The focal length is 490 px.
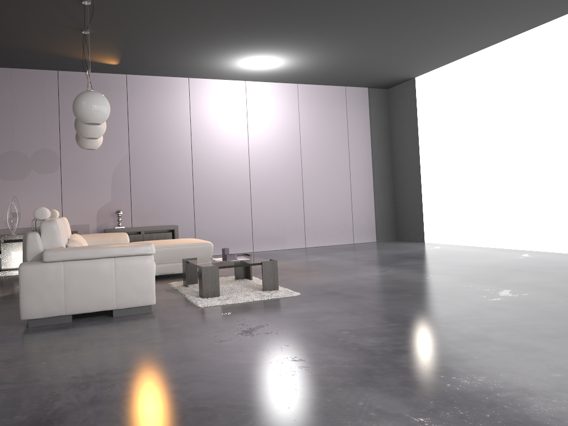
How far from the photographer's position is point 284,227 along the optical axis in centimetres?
875

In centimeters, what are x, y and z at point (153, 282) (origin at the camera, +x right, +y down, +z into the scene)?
(-100, 72, 378)

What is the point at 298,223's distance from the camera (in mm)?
8865

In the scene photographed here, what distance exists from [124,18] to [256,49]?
195 cm

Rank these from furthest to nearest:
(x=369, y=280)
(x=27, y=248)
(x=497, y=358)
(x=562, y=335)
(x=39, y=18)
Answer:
(x=39, y=18)
(x=369, y=280)
(x=27, y=248)
(x=562, y=335)
(x=497, y=358)

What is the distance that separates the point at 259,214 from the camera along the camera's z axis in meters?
8.59

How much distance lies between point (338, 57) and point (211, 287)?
457cm

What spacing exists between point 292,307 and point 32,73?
19.3ft

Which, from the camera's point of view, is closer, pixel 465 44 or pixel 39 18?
pixel 39 18

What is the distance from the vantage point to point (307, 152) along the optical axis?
900cm

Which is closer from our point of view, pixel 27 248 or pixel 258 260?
pixel 27 248

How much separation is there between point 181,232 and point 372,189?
3741 millimetres

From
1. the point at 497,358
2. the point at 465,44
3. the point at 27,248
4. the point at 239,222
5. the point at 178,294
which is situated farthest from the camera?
the point at 239,222

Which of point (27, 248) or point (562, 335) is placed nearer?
point (562, 335)

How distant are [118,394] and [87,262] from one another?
5.62 feet

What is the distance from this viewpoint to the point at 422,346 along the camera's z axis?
2583 mm

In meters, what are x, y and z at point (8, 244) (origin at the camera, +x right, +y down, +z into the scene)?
(-3.78, 0.76, 6.75)

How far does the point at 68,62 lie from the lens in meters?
7.11

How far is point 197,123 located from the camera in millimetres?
8263

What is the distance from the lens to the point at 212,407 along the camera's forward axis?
1911 mm

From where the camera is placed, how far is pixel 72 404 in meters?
2.02

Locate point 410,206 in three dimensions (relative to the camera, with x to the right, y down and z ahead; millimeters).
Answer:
(2376, 325, 9209)

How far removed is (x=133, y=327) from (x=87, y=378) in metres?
1.00
